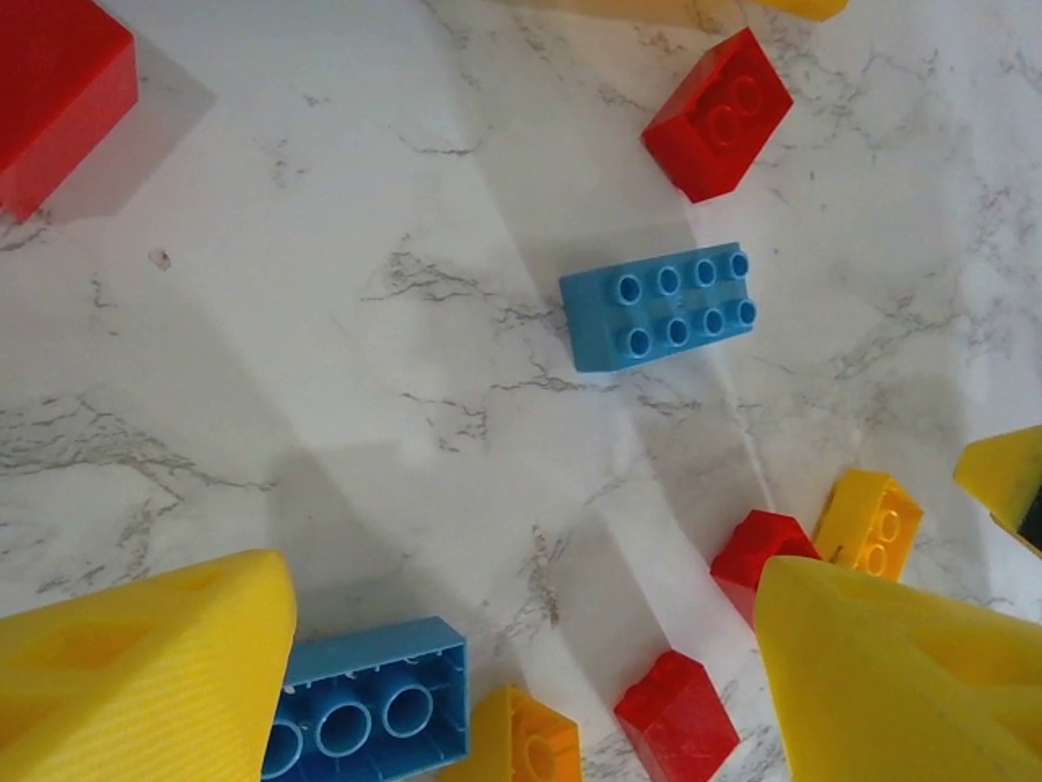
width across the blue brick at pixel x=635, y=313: 0.030m
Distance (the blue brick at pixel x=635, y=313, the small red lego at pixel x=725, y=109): 0.078m
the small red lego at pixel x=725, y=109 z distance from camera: 0.209m
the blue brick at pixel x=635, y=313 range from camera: 0.194m
